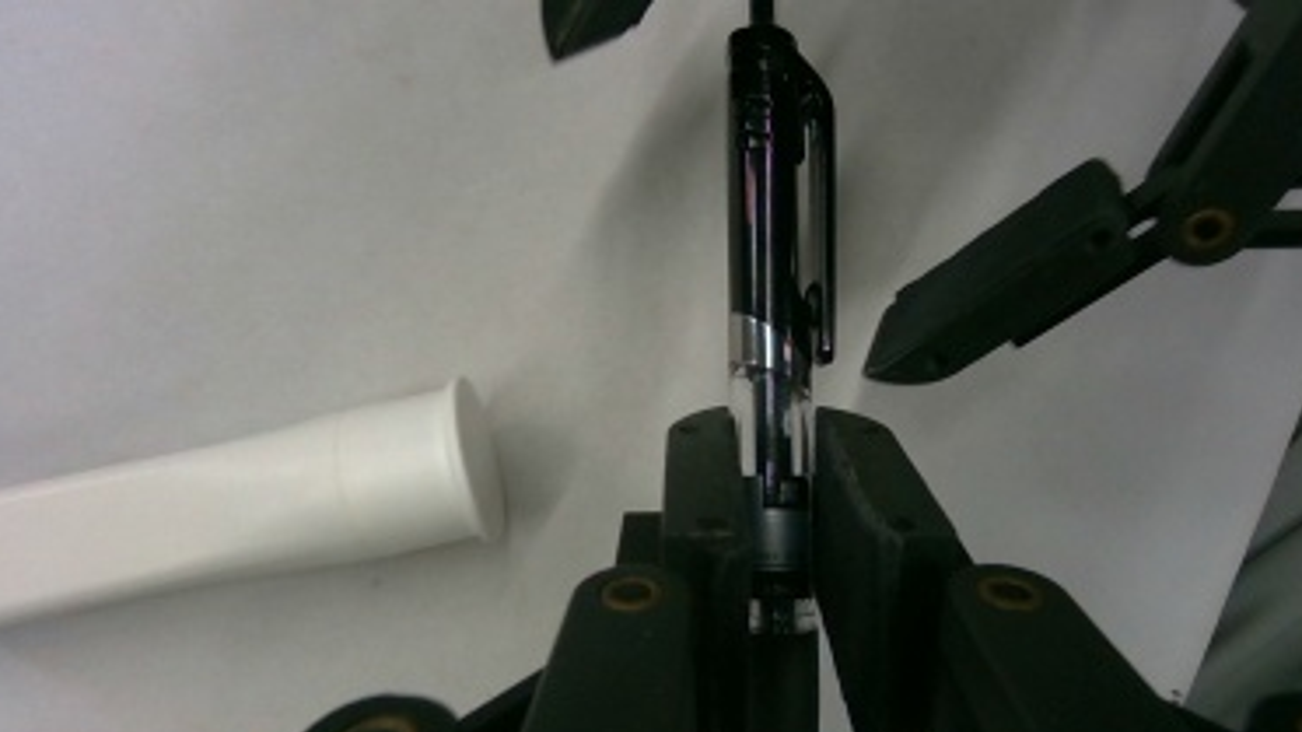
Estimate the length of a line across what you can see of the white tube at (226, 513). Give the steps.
True size: about 2.0 cm
Edges: (214, 448), (239, 575)
Size in the image = sqrt((239 - 214)^2 + (575 - 448)^2) = 129 px
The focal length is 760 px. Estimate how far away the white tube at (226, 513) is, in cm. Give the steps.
Depth = focal length * true size / size in the image = 760 * 2.0 / 129 = 11.8 cm
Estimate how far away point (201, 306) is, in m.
0.137
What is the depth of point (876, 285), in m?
0.151
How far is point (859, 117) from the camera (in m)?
0.154
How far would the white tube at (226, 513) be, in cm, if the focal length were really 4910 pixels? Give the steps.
Depth = focal length * true size / size in the image = 4910 * 2.0 / 129 = 76.1 cm
